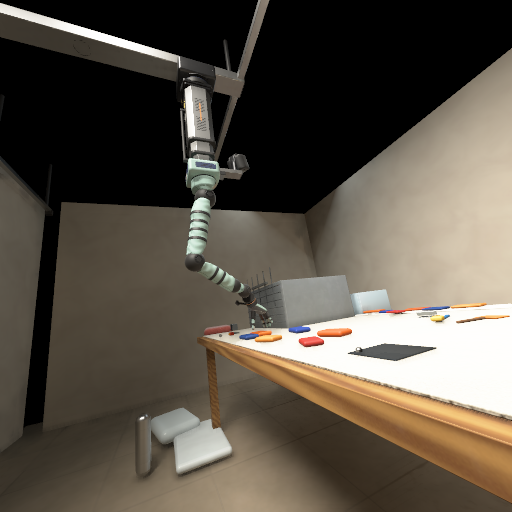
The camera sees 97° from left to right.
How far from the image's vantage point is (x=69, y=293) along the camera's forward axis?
105.95 inches

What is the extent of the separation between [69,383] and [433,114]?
15.679ft

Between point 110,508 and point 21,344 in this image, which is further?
point 21,344

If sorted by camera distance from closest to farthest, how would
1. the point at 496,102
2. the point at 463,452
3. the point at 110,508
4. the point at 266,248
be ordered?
the point at 463,452 < the point at 110,508 < the point at 496,102 < the point at 266,248

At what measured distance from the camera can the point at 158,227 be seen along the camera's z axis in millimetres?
3289

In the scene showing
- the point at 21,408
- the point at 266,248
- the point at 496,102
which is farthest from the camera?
the point at 266,248

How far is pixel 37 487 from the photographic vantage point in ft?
4.677

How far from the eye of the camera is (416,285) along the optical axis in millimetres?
2486

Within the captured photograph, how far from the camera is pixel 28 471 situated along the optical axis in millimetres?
1620

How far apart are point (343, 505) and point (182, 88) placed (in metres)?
2.316

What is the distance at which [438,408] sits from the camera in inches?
10.22

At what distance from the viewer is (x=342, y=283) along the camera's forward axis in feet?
5.771

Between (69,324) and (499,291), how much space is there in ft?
14.053

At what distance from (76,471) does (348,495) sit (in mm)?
1764

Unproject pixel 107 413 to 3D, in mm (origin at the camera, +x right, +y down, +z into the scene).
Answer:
(-1659, 1760, 2516)

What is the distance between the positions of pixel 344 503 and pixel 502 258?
7.004 ft

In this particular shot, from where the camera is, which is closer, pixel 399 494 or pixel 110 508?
pixel 399 494

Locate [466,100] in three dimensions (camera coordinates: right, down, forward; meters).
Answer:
(1.903, -1.406, 2.035)

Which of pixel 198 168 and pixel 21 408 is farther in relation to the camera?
pixel 21 408

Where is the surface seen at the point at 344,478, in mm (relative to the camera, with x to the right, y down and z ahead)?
(453, 1139, 1152)

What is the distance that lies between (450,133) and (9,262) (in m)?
4.417

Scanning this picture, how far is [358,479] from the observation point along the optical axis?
1.133 m

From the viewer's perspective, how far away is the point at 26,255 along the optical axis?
8.044 feet
